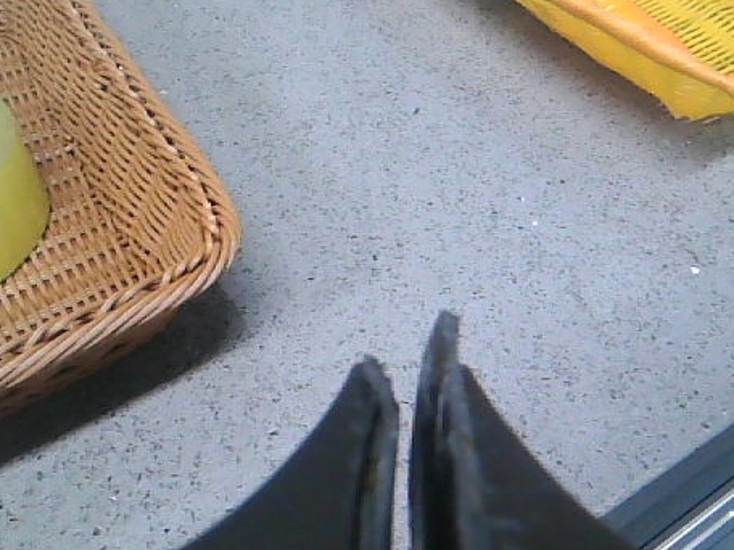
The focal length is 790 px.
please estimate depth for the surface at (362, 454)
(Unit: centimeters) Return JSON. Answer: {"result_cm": 8.9}
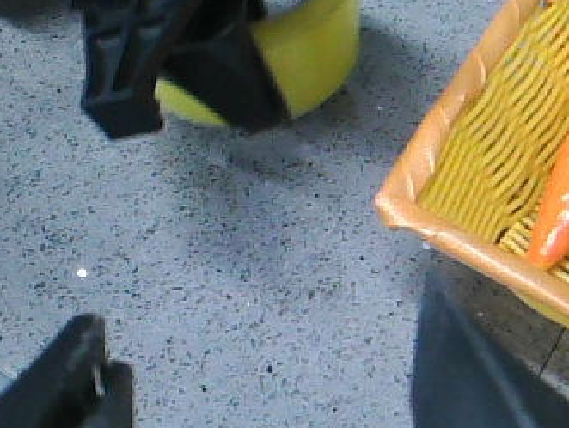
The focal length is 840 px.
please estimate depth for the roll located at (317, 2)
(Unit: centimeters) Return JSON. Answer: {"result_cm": 34.3}
